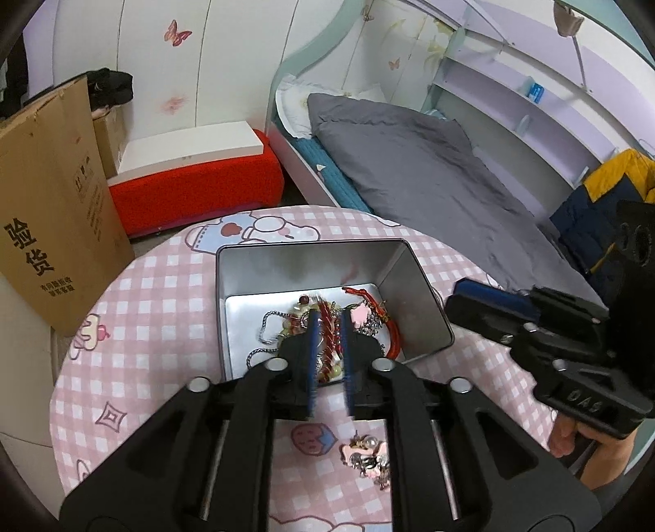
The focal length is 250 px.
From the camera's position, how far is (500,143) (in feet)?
3.92

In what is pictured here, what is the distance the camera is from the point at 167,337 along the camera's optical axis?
15.8cm

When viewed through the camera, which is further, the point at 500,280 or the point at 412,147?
the point at 412,147

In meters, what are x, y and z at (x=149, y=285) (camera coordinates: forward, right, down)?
(0.180, -0.157, 0.029)

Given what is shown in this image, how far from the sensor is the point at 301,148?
0.97m

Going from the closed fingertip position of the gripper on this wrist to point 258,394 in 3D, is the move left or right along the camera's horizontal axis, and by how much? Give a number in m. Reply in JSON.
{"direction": "left", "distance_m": 0.021}

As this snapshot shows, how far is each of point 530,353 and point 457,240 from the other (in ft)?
2.25

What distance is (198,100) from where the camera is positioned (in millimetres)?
900

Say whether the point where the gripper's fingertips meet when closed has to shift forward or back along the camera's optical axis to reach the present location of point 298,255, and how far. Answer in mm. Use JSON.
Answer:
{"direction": "forward", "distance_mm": 43}

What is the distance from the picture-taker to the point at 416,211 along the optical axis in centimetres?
73.0

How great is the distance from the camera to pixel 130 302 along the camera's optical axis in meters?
0.16

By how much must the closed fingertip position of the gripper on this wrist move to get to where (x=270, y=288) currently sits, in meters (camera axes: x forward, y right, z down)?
(0.070, -0.047, -0.005)

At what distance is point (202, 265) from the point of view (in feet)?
0.68

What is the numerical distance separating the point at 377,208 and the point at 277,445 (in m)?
0.70

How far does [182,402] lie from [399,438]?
0.06 m

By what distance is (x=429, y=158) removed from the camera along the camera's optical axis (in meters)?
0.98

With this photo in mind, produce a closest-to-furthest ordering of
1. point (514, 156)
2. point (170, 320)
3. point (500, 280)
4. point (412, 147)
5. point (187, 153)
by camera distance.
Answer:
point (170, 320)
point (500, 280)
point (187, 153)
point (412, 147)
point (514, 156)

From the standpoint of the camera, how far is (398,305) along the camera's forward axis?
0.677 ft

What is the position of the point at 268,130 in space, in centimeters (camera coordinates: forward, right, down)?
(118.5, -31.8, -63.0)

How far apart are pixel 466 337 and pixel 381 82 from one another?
1.53m

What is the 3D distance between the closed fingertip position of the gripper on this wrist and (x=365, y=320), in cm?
7.3

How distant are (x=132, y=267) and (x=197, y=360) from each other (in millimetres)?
111

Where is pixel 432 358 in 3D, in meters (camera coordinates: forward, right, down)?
(0.204, 0.094, 0.098)

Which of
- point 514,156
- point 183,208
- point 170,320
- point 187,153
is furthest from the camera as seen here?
point 514,156

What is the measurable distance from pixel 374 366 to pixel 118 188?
104.1cm

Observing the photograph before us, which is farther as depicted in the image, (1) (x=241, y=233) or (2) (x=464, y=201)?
(2) (x=464, y=201)
